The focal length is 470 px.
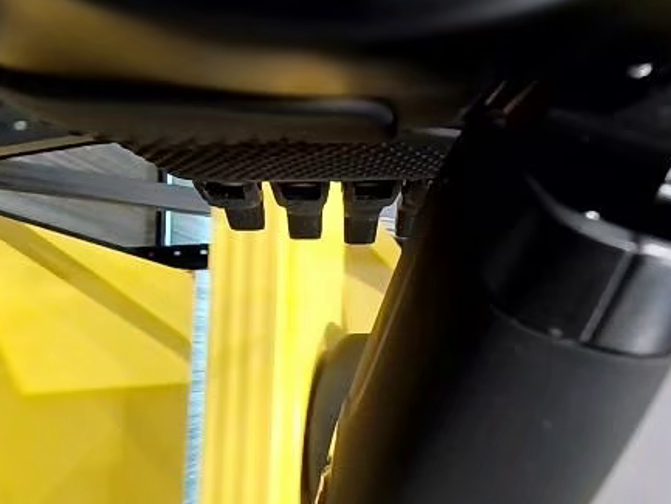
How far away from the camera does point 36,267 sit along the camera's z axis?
0.51 meters

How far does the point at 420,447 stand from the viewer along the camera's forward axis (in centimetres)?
6.5

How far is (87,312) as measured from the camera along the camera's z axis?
0.57 m

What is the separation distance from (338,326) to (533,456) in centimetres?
27.4

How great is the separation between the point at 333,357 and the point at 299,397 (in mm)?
45

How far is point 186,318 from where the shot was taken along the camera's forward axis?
0.76 m

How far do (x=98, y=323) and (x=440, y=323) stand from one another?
24.42 inches

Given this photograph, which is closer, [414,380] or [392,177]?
[414,380]

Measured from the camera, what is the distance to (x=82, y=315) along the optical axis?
1.862ft

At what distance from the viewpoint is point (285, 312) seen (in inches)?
10.28

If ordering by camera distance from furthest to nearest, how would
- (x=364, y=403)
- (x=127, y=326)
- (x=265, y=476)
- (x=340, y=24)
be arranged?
(x=127, y=326)
(x=265, y=476)
(x=364, y=403)
(x=340, y=24)

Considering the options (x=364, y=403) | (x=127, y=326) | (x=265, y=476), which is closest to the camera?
(x=364, y=403)

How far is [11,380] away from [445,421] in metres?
0.55

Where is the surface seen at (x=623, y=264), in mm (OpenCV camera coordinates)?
(31, 1, 50)

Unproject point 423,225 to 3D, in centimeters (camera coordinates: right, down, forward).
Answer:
(1.2, -0.3, 6.4)

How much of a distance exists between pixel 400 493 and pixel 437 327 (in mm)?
28

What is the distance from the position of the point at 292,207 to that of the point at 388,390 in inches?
3.95

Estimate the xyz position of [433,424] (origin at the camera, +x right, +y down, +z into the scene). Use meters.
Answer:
(0.014, 0.024, 0.063)

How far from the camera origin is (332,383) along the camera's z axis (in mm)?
289

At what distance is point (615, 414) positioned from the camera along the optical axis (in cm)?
5.8

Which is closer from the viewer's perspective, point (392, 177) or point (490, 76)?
point (490, 76)

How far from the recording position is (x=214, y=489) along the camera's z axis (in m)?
0.25

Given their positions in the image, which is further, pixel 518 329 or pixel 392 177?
pixel 392 177
